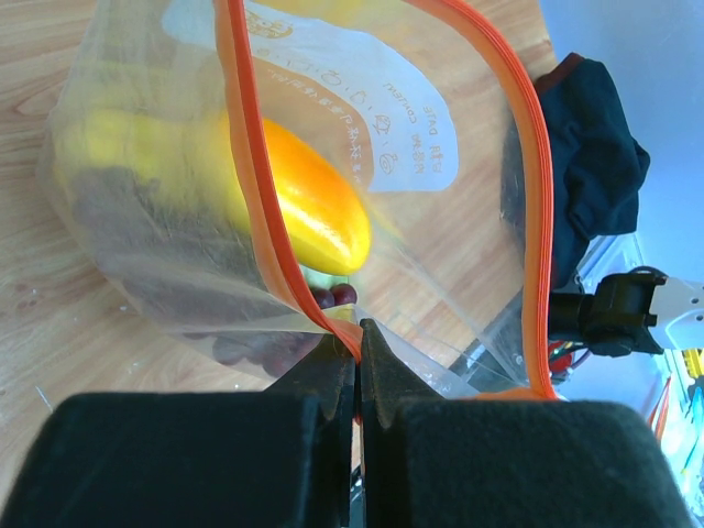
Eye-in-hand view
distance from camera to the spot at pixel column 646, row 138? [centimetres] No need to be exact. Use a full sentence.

From the viewpoint of this photo, the spot at pixel column 646, row 138 is 65 centimetres away.

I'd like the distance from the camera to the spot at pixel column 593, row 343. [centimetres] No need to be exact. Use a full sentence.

Looking through the camera, the spot at pixel column 593, row 343 is about 49 centimetres away.

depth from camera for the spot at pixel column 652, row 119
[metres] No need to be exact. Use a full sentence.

The distance between the lens and the spot at pixel column 652, row 119 is 0.63 metres.

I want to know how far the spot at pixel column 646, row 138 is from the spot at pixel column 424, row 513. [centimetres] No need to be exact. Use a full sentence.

A straight line from the spot at pixel column 646, row 138 to the spot at pixel column 424, row 513 would be 79 centimetres long.

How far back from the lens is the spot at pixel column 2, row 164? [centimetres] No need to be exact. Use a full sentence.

The distance between the lens and the spot at pixel column 2, row 164 is 26 centimetres.

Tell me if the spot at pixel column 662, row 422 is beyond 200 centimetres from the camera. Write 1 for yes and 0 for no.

0

